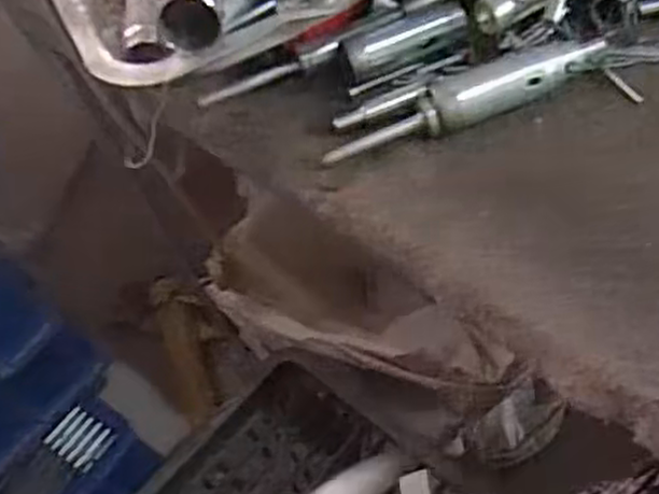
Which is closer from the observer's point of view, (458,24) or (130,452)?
(458,24)

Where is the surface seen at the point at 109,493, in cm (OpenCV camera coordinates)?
(-22.2, 25.3, 83.4)

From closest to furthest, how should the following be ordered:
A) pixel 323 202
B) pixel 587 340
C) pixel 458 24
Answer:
pixel 587 340 < pixel 323 202 < pixel 458 24

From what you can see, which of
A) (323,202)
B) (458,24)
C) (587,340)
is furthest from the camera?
(458,24)

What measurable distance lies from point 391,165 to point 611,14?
0.15 meters

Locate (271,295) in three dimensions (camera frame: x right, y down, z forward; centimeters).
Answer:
(-5.9, 5.2, 85.6)

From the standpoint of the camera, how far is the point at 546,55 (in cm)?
39.5

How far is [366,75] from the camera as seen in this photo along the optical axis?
1.392 feet

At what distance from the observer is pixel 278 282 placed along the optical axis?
852mm

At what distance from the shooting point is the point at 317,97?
1.402ft

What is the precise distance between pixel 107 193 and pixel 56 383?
1.297ft

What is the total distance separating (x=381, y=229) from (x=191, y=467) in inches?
15.91

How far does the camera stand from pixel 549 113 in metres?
0.40

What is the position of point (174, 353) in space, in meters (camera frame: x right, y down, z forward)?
(-0.197, 0.140, 1.060)

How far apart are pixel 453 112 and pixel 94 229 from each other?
0.87m

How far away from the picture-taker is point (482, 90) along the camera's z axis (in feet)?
1.27

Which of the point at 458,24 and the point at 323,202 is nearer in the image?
the point at 323,202

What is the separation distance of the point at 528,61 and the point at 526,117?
2.8 centimetres

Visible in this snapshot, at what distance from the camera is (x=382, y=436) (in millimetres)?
667

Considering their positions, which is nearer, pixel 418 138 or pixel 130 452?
pixel 418 138

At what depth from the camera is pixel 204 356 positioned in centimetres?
104.2

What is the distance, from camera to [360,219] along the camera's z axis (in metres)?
0.38

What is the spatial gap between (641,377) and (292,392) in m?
0.44
